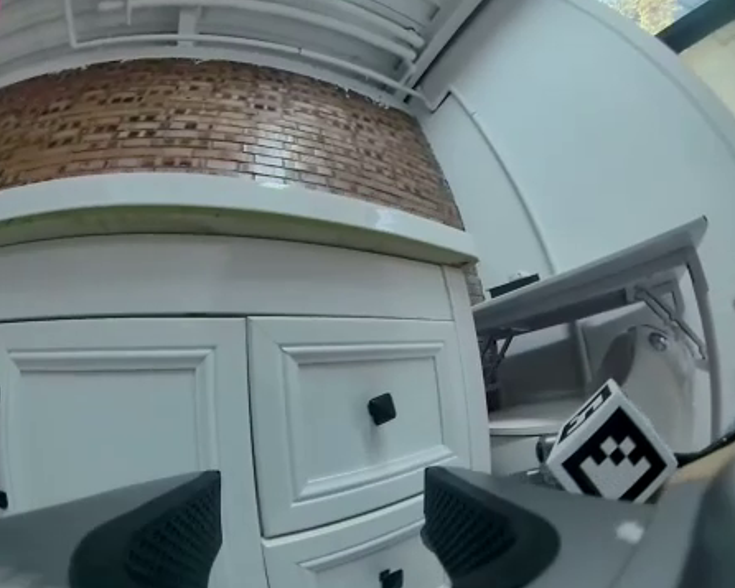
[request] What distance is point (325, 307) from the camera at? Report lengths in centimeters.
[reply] 27.8 cm
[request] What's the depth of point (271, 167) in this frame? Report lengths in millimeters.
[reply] 919 mm
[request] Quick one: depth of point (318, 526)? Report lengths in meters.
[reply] 0.179 m
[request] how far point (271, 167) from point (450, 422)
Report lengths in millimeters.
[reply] 1039 mm
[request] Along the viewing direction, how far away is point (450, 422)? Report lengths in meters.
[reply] 0.310 m
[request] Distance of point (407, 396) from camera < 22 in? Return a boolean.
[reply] True
